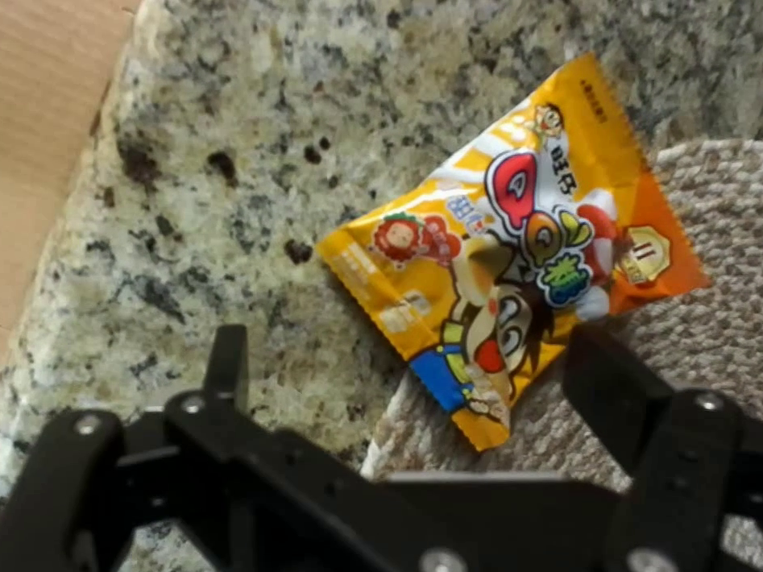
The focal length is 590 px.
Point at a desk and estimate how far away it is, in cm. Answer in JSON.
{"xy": [169, 266], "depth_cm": 17.3}
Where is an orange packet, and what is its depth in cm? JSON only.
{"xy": [507, 250], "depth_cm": 18.7}
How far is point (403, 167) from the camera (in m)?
0.196
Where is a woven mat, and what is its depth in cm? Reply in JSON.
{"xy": [749, 266], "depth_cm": 26.1}
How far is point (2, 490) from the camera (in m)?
0.167
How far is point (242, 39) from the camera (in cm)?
17.0
